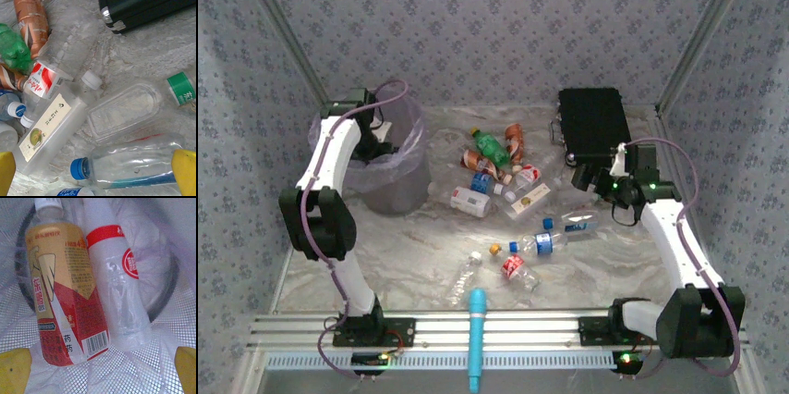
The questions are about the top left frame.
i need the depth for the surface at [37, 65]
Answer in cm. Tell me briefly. Measured from the camera, the surface at [37, 65] is 26.3cm away.
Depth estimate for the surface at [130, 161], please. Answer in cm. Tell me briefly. The depth of the surface at [130, 161] is 19.0cm.
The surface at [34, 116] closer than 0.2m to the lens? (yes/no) no
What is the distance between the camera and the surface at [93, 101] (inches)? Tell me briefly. The depth of the surface at [93, 101] is 10.1in.
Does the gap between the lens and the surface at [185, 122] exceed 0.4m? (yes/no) no
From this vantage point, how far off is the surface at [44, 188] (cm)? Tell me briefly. From where the picture was taken, the surface at [44, 188] is about 30.6cm away.
